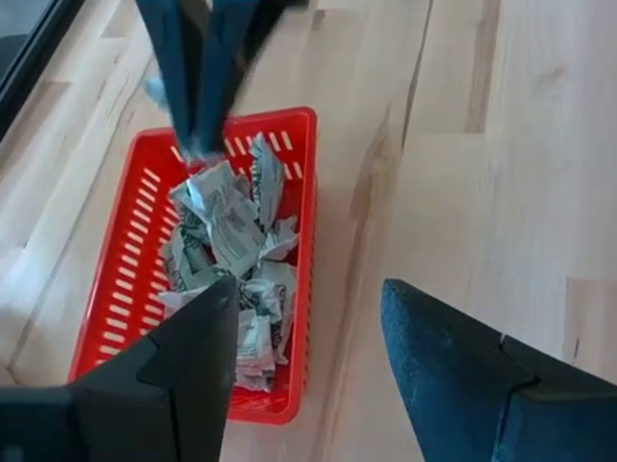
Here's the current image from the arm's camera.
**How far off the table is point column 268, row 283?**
3.5 cm

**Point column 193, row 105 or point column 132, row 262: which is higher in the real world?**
point column 193, row 105

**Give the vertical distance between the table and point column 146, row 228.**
3.5 cm

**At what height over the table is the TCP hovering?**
12.7 cm

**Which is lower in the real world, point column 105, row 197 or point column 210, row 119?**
point column 105, row 197

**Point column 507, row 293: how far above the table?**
0.0 cm

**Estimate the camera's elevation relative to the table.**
23.1 cm

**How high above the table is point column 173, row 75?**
13.1 cm

